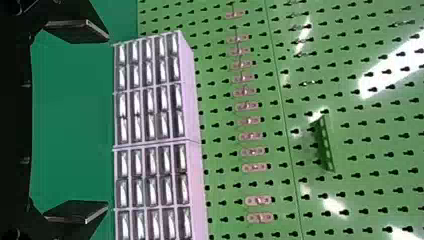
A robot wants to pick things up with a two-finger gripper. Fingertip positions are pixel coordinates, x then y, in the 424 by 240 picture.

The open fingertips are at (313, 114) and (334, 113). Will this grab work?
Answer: No

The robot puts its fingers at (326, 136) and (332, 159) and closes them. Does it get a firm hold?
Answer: No

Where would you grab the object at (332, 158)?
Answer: [[317, 149], [341, 146]]

